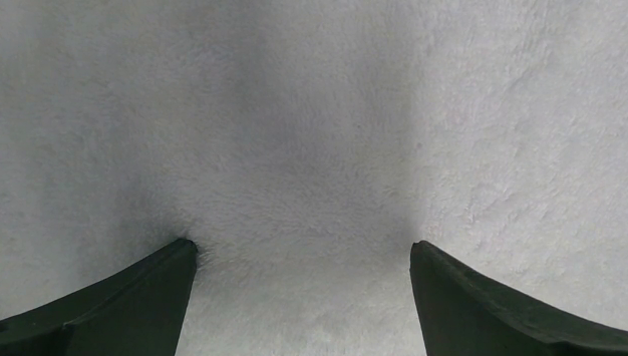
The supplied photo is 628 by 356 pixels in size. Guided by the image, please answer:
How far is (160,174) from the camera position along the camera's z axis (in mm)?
140

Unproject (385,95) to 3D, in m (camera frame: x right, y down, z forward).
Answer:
(0.024, -0.027, 0.144)

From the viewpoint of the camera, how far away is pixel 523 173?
0.532ft

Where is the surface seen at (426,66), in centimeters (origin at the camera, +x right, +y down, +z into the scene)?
(3.7, -3.7, 14.4)

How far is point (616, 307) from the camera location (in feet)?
0.632

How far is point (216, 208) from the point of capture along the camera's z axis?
0.484 ft

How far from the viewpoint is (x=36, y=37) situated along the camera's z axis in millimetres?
123

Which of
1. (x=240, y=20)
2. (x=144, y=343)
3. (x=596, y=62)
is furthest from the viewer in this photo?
(x=596, y=62)

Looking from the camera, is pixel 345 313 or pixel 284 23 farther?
pixel 345 313

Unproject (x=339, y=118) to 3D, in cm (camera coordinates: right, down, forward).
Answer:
(0.8, -2.0, 14.5)

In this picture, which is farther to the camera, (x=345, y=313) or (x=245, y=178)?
(x=345, y=313)

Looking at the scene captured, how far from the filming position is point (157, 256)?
12.5 cm

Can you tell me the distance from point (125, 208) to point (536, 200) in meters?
0.151

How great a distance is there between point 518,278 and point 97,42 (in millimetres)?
178

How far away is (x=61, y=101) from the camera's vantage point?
5.06 inches

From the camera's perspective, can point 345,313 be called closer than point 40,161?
No

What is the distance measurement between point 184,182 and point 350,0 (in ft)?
0.257

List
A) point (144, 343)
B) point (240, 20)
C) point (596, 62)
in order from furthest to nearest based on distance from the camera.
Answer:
point (596, 62)
point (240, 20)
point (144, 343)

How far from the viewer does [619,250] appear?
18.1 cm

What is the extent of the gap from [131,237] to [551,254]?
0.163 metres

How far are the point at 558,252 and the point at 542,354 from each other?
0.128 m

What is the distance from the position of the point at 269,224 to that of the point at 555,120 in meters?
0.111

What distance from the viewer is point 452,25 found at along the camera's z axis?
14.2 centimetres
